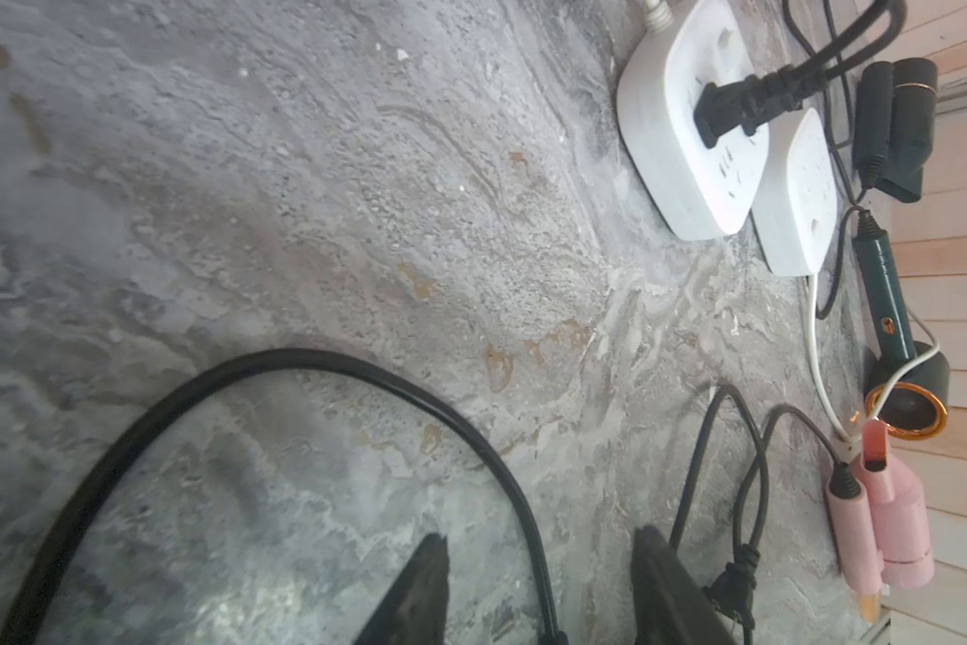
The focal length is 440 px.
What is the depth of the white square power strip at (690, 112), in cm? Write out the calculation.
Physical size ≈ 9.5 cm
Opposite edges: (663, 30), (732, 233)
Size in pixels = sqrt((732 - 663)^2 + (233 - 30)^2) = 214 px
Depth = focal length * physical size / size in pixels = 440 * 9.5 / 214 = 19.5 cm
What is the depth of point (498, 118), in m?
0.161
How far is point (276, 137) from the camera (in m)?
0.112
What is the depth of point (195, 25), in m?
0.101
